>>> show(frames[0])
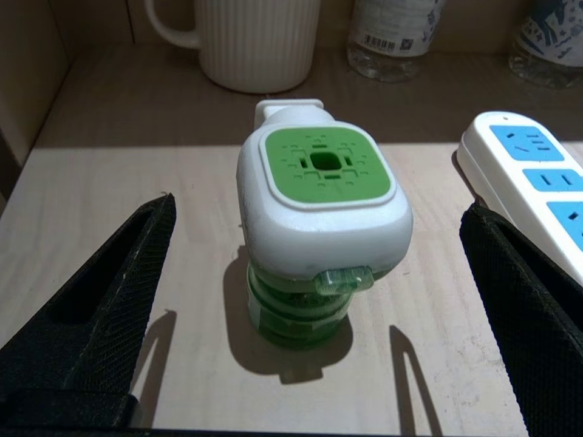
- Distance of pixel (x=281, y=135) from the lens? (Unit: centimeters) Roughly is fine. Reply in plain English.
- Depth: 12cm.
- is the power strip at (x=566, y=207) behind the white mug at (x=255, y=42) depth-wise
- No.
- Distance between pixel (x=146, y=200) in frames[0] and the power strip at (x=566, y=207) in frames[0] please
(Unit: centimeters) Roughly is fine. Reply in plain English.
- Just about 21cm.
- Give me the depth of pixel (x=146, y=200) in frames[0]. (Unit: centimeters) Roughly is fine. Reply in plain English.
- Roughly 21cm from the viewpoint.
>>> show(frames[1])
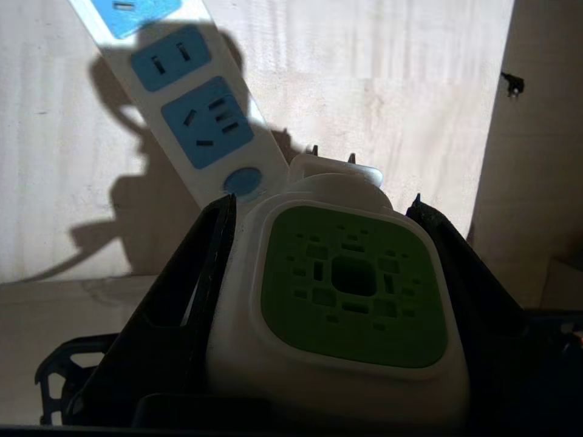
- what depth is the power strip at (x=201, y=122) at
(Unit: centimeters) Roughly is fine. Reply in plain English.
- Close to 19cm.
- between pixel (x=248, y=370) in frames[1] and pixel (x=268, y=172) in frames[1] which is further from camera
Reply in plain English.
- That's pixel (x=268, y=172) in frames[1].
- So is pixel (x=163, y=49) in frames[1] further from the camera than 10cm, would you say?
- Yes.
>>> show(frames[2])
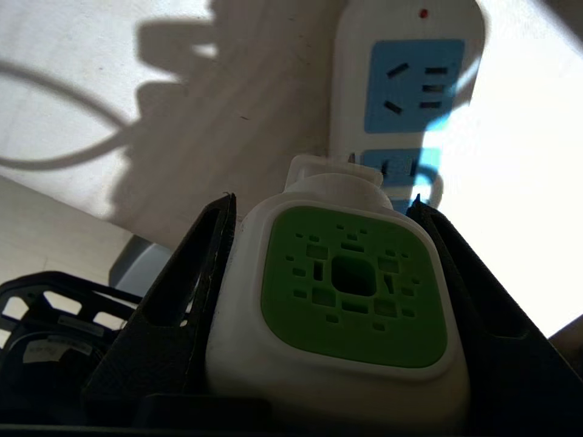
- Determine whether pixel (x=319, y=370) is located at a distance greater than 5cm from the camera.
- Yes.
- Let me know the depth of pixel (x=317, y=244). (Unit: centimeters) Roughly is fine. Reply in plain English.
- About 9cm from the camera.
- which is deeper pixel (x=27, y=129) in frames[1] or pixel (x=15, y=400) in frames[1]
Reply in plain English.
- Pixel (x=15, y=400) in frames[1] is the more distant one.
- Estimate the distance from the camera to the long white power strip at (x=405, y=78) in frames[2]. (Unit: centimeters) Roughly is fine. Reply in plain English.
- About 15cm from the camera.
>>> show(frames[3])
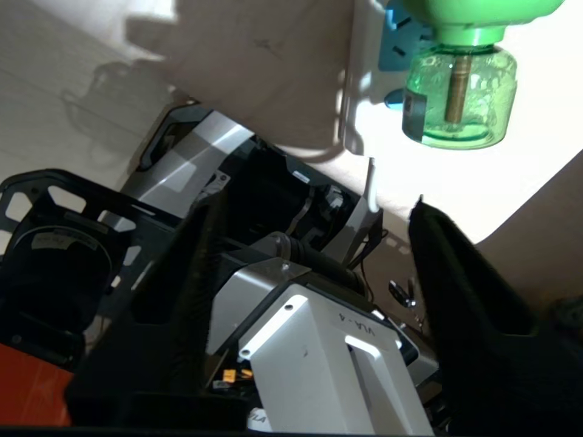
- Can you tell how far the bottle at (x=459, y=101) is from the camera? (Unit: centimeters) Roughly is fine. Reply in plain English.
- It's roughly 17cm from the lens.
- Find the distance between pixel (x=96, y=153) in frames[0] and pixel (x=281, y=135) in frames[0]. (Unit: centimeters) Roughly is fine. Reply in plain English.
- Looks like 15cm.
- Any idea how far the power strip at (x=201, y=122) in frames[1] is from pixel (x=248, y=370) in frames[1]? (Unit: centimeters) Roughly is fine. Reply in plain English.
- I get 15cm.
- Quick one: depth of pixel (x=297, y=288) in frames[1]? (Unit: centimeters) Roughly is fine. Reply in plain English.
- About 8cm.
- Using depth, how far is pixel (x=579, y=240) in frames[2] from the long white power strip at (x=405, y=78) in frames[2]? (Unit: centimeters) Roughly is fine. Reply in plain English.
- About 16cm.
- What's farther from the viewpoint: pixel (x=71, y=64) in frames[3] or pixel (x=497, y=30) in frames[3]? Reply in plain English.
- I think pixel (x=71, y=64) in frames[3].
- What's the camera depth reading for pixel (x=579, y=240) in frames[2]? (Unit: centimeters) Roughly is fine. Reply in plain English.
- Roughly 23cm.
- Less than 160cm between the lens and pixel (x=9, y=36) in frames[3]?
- Yes.
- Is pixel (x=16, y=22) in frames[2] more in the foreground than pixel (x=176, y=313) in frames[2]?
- No.
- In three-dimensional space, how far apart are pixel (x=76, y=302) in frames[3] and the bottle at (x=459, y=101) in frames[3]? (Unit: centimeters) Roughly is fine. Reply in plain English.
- I get 32cm.
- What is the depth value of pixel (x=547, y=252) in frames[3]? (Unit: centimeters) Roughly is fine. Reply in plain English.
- Pixel (x=547, y=252) in frames[3] sits about 125cm away.
